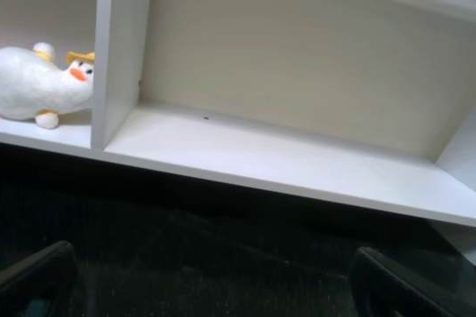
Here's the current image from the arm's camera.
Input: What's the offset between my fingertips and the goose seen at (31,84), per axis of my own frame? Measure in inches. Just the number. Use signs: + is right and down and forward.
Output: -7.4, -0.2, 8.5
